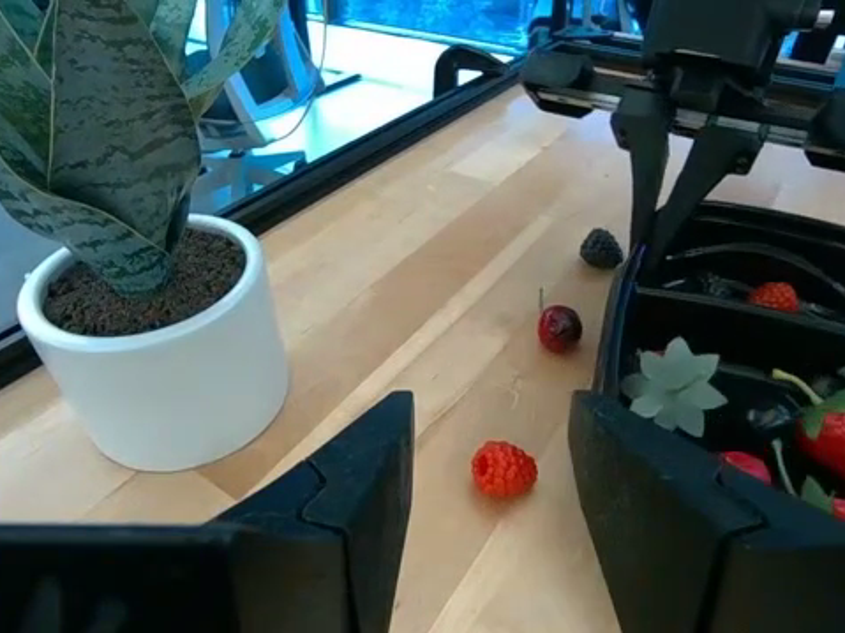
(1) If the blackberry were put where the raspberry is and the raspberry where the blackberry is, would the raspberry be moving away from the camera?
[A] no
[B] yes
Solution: B
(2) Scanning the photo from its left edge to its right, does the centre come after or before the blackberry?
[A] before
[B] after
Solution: A
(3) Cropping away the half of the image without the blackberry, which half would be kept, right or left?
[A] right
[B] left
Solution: A
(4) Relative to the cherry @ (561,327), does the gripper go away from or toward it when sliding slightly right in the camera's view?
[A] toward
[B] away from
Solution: A
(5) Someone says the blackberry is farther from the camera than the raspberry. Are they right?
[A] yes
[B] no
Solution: A
